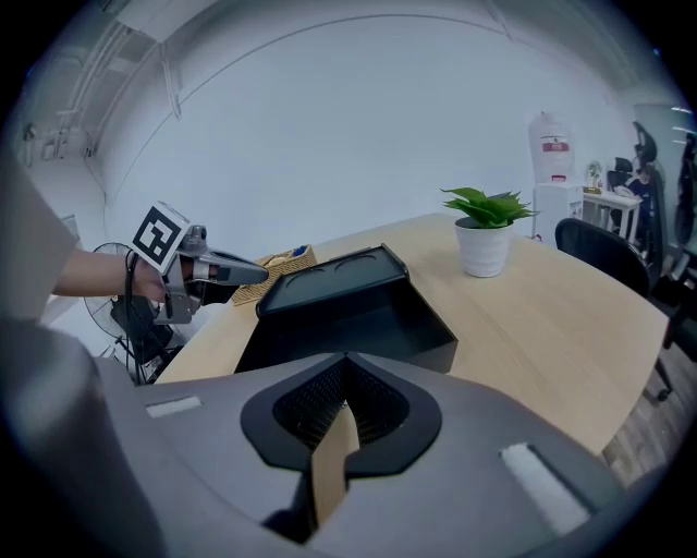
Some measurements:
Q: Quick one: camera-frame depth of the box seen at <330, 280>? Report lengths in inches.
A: 11.0 inches
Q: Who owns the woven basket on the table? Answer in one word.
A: Unknown
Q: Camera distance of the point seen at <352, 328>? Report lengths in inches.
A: 9.7 inches
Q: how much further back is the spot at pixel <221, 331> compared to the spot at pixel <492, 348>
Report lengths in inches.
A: 8.1 inches
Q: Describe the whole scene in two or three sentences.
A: A wide fisheye view shows a light wooden table holding a black open container, a woven basket and a leafy plant in a white pot. A person's arm reaches in from the left with a gripper device bearing a black and white square marker, while another gripper fills the foreground. Behind the table are a plain pale wall, a water dispenser and some black chairs.
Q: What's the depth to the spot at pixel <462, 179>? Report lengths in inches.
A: 30.3 inches
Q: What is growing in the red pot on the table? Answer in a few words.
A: The pot is white; a green leafy plant.
